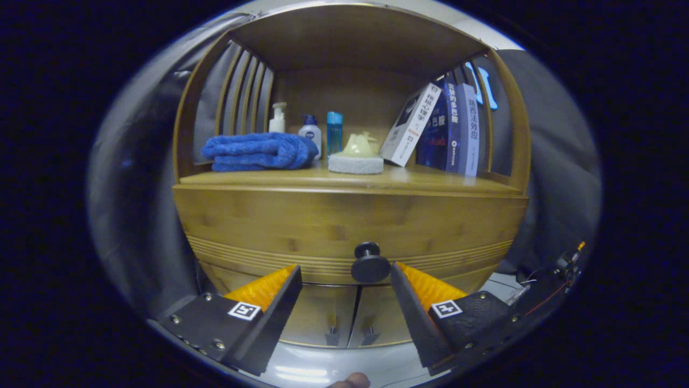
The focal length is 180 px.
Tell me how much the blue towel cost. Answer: I can't tell the towel's price from a photo.
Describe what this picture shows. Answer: A fisheye view shows a two-jawed gripper in front of a wooden cabinet with a closed drawer, and on its shelf are a folded blue towel, some bottles, a pale yellow object on a light grey block, and several books.
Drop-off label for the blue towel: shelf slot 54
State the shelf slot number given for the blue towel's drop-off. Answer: The blue towel's drop-off is shelf slot 54.
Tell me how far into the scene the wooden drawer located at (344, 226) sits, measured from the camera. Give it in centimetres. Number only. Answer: 17.6
